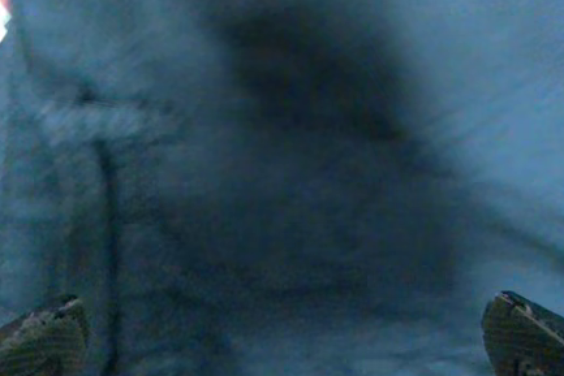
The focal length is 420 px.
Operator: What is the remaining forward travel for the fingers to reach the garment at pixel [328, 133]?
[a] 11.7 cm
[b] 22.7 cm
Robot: a
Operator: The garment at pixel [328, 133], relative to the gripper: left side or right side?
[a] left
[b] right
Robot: b
